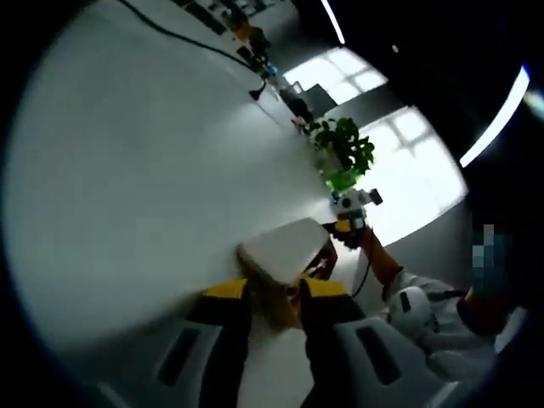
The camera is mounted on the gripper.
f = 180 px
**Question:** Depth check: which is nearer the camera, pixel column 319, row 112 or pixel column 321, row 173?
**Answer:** Pixel column 321, row 173

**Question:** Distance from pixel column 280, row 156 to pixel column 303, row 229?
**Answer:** 19.5 centimetres

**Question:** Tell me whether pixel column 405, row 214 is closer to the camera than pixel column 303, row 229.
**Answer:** No

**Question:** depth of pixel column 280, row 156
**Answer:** 39.2 centimetres

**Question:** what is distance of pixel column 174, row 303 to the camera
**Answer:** 7.5 centimetres

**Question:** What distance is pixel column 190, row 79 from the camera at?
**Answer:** 19.0 centimetres

